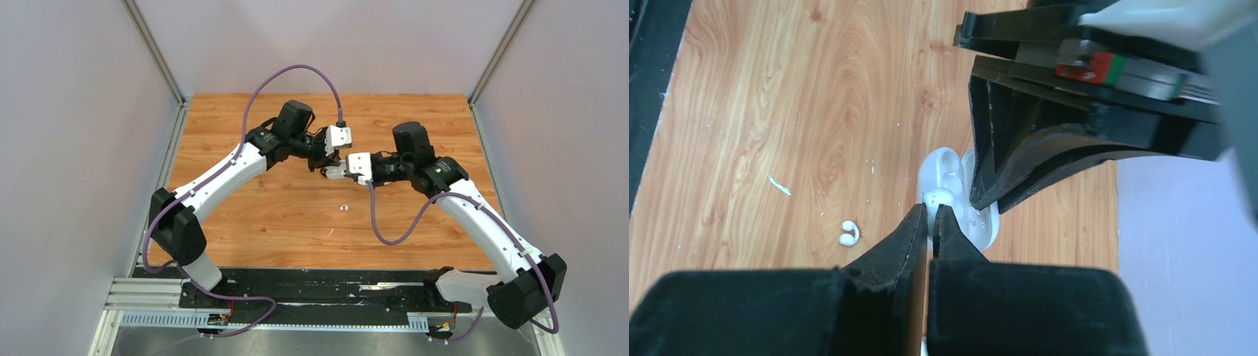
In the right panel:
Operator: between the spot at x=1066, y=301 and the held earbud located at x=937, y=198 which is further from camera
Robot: the held earbud located at x=937, y=198
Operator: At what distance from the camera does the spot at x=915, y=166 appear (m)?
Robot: 0.421m
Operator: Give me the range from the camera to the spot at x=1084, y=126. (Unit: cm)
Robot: 8.7cm
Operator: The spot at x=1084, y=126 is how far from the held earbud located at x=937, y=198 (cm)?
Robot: 7.7cm
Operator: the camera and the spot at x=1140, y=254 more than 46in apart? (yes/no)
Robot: no
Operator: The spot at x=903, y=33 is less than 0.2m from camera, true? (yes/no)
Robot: no
